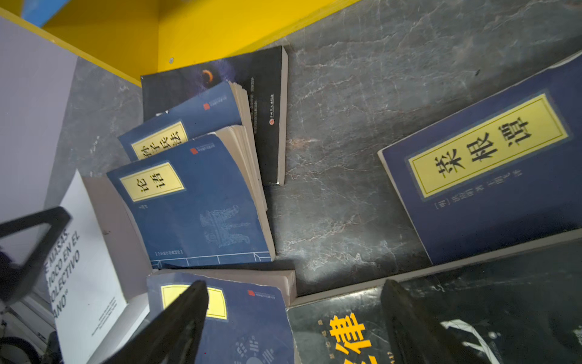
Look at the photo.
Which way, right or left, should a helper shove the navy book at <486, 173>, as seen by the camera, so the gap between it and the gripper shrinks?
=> Left
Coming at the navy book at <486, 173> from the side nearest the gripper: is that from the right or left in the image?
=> Left
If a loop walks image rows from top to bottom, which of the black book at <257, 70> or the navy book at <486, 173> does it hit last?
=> The navy book
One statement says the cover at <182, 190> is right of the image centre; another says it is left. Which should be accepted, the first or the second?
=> The second
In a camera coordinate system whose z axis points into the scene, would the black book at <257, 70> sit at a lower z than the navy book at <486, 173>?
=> No
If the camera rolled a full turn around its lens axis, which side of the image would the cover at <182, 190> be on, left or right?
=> Left
